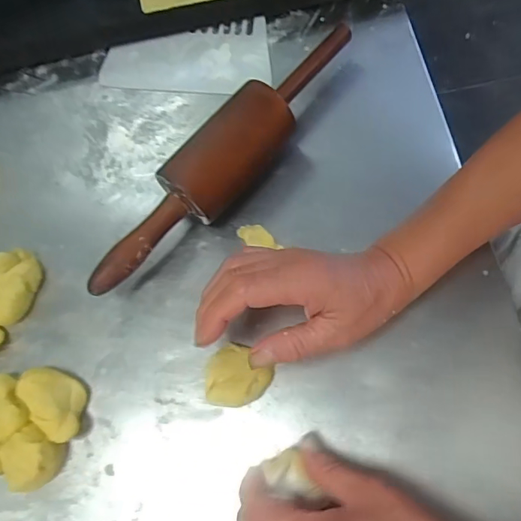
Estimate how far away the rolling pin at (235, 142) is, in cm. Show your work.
Edge pixels: (350, 32), (90, 294)
Physical size ≈ 31.5 cm
Size in the image = √((350 - 90)² + (294 - 32)²) = 369 px
Focal length ≈ 460 px
Depth = focal length × physical size / size in the image = 460 × 31.5 / 369 = 39.3 cm
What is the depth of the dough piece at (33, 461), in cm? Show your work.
Edge pixels: (8, 485), (67, 444)
Physical size ≈ 5.3 cm
Size in the image = √((67 - 8)² + (485 - 444)²) = 72 px
Depth = focal length × physical size / size in the image = 460 × 5.3 / 72 = 33.9 cm
